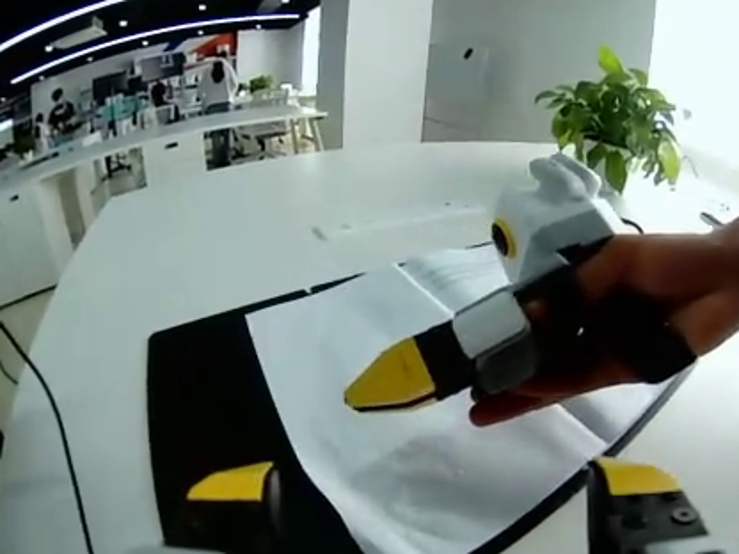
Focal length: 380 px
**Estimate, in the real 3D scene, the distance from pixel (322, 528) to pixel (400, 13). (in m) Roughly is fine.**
They're about 3.14 m apart.

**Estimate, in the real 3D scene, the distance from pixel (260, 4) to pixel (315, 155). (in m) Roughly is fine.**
They're about 6.84 m apart.

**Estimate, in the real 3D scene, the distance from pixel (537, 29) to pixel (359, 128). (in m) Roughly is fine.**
They're about 1.68 m apart.

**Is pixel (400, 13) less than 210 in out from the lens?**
yes

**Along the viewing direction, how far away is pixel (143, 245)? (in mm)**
About 540 mm.

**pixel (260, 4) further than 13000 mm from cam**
no

